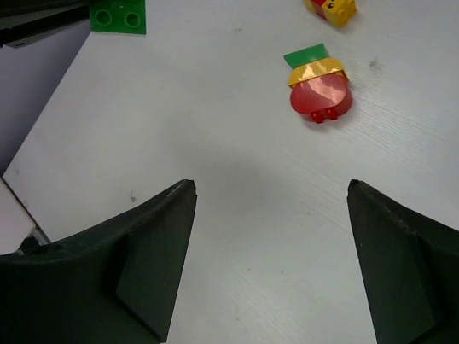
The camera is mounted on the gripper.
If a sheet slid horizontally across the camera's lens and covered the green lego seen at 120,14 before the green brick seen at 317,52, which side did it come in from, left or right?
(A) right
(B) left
(B) left
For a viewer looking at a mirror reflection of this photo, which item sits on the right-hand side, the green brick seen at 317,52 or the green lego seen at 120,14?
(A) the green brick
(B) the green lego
(B) the green lego
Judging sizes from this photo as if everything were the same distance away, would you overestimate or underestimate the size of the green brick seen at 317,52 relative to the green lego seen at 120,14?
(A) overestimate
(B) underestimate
(B) underestimate
